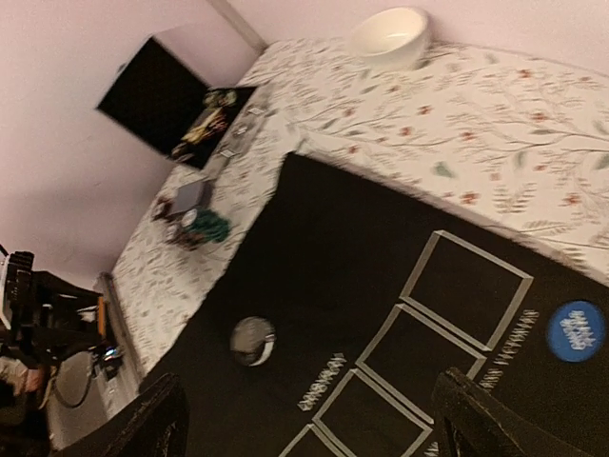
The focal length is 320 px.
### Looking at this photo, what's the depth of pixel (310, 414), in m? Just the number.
0.294

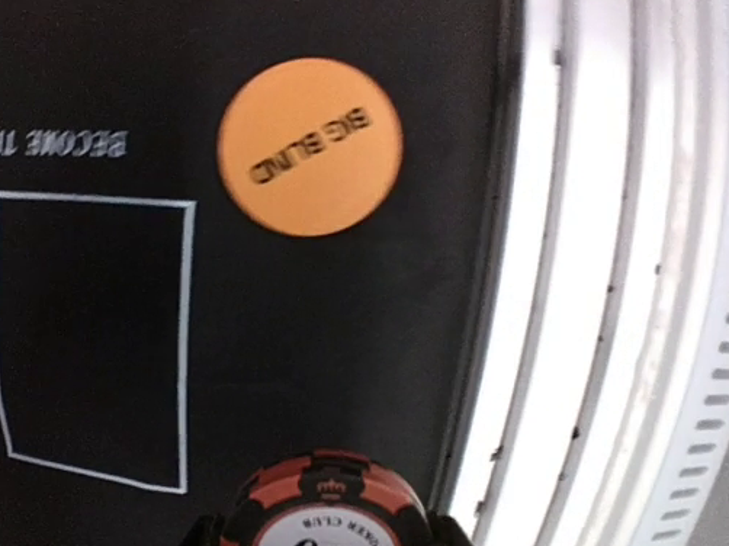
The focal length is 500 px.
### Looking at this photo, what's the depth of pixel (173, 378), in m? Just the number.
0.140

